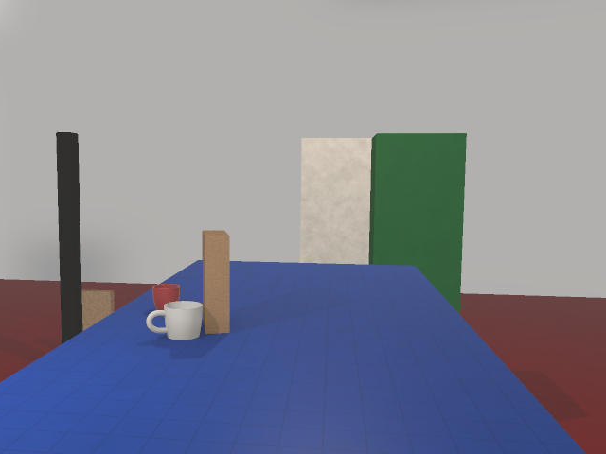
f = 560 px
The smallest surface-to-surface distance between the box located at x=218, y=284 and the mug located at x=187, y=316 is 0.2 inches.
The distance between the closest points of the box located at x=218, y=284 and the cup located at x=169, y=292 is 3.8 inches.
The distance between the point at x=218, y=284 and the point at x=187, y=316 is 3.3 inches.
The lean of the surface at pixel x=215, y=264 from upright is 0°.
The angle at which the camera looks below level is 5°.
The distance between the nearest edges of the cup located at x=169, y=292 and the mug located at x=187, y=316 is 5.8 inches.
